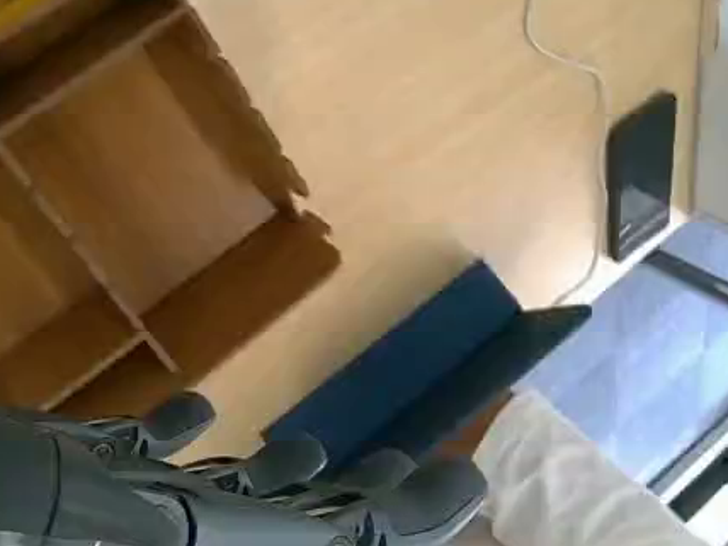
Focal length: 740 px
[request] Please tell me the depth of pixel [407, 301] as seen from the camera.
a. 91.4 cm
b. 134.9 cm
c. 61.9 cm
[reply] c
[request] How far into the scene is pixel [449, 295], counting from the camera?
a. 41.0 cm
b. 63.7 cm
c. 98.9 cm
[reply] b
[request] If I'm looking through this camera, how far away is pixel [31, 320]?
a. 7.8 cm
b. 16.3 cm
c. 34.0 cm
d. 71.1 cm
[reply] c
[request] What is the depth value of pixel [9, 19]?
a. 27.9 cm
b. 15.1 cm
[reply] a
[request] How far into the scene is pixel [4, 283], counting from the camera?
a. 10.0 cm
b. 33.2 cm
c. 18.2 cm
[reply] b
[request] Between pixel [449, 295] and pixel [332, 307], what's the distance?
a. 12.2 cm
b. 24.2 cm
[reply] a
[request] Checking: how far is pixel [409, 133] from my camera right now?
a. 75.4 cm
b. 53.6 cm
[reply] b
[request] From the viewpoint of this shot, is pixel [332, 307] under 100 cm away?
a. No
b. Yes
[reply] b
